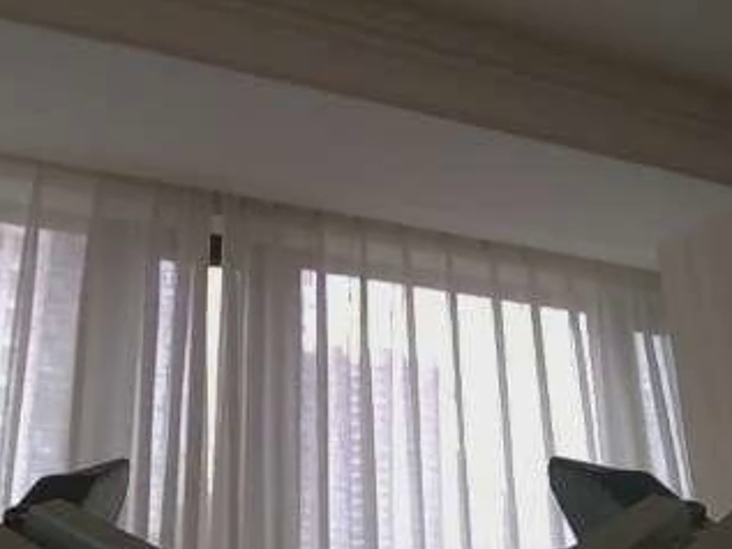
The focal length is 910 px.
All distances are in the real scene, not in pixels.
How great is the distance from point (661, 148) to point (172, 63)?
4.364 ft

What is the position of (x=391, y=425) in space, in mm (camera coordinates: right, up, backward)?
(76, -474, -2891)

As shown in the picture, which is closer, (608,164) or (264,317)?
(608,164)

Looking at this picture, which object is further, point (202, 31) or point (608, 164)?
point (608, 164)

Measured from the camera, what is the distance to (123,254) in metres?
2.631

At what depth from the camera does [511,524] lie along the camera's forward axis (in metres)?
2.966

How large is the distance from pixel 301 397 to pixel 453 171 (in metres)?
0.836

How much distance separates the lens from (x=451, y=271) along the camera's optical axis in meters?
3.181

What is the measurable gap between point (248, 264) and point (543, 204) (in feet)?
2.990

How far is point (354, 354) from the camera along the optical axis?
9.544 feet

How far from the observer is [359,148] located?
2.354m

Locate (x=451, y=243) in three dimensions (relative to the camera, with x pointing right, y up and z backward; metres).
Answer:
(0.294, 0.111, -3.220)

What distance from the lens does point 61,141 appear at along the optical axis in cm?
232.4

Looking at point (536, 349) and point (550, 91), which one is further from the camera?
point (536, 349)

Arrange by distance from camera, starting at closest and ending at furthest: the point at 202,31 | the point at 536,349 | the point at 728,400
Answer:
1. the point at 202,31
2. the point at 728,400
3. the point at 536,349

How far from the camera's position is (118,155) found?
7.941 feet

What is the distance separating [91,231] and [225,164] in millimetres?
470

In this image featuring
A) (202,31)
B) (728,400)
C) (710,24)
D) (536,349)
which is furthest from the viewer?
(536,349)

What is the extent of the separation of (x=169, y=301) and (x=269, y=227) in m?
0.430

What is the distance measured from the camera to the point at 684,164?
8.242 ft

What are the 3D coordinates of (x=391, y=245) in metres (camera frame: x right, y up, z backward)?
(0.082, 0.100, -3.097)

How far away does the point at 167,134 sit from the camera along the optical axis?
2286 millimetres

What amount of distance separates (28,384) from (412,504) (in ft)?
3.966
